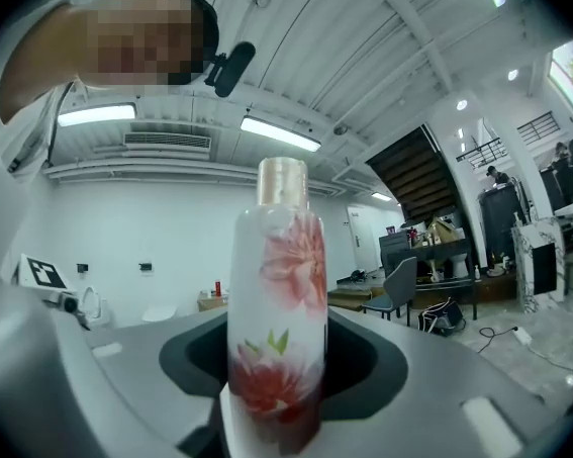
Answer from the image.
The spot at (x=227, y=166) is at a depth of 2.3 m.
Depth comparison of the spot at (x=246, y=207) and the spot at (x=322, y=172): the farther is the spot at (x=322, y=172).
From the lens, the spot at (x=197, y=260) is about 2.2 m away.
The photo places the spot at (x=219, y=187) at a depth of 2.7 m.
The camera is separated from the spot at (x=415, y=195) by 2.9 m.
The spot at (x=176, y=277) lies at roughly 2.0 m from the camera.
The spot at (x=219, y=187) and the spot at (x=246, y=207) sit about 0.6 m from each other.
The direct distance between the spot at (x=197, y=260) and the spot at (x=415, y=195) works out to 4.7 m.
